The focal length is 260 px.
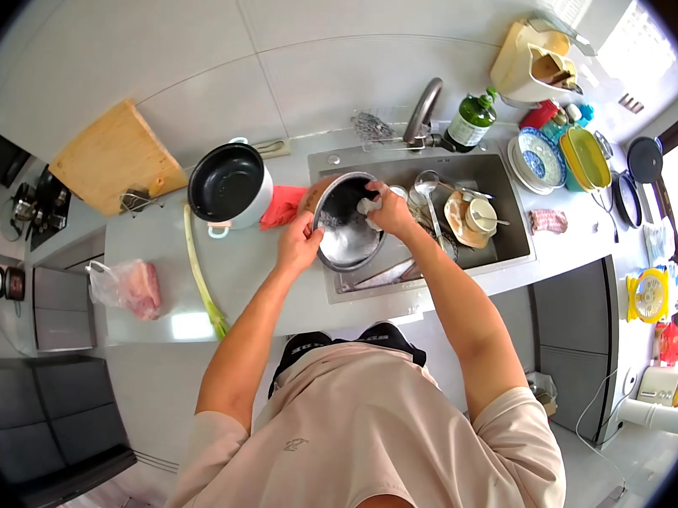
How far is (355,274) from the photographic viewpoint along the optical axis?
878 mm

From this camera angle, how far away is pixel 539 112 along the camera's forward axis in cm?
63.2

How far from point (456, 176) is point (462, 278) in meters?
0.697

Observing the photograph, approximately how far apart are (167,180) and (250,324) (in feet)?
1.866

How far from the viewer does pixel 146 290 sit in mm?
633

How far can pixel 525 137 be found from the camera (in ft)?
2.251

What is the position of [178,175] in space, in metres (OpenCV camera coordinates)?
(-0.472, -0.232, 0.636)

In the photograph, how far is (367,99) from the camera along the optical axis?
2.253 ft

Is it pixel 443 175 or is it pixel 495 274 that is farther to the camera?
pixel 443 175

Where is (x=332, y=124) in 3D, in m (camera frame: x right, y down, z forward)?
(-0.019, -0.402, 0.739)

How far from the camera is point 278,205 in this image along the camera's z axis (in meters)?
0.690

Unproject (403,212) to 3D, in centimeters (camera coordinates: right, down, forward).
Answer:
(12.5, -8.1, 49.1)

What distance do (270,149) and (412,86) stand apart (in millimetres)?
485

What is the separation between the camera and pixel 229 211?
0.671 m

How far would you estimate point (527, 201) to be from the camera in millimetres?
781

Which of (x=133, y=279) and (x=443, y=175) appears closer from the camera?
(x=133, y=279)

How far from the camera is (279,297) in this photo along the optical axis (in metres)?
0.432

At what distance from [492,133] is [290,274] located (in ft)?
2.860

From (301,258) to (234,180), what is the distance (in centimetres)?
40.4

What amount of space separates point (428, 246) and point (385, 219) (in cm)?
11.1
